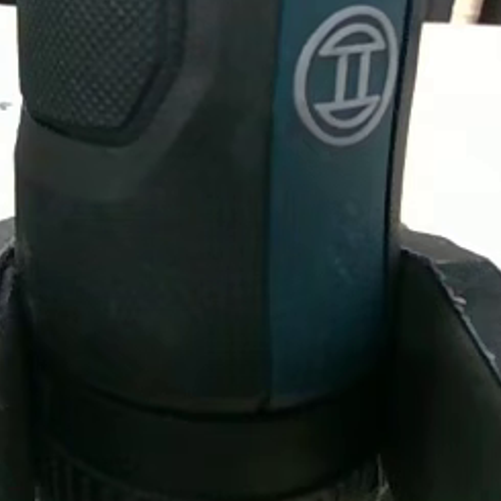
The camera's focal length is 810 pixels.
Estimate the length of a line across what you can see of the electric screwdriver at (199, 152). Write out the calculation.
Physical size ~ 3.4 cm
Opposite edges: (19, 152), (399, 152)
Size in the image = 399 - 19 = 380 px
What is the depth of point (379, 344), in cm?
7.9
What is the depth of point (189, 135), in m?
0.063
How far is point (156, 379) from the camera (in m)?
0.072
